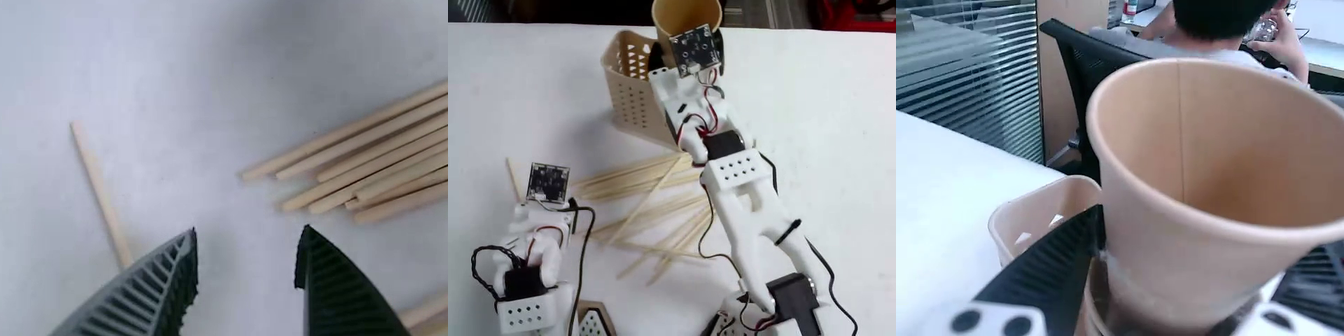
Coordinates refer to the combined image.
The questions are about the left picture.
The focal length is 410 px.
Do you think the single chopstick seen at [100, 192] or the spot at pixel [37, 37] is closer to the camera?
the single chopstick seen at [100, 192]

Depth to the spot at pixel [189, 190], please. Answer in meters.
0.204 m

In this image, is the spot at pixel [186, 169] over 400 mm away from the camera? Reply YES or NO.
NO

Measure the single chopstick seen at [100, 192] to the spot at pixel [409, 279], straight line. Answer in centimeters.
15.1 cm

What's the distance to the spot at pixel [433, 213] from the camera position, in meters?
0.173 m

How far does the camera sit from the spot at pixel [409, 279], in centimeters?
16.6 cm

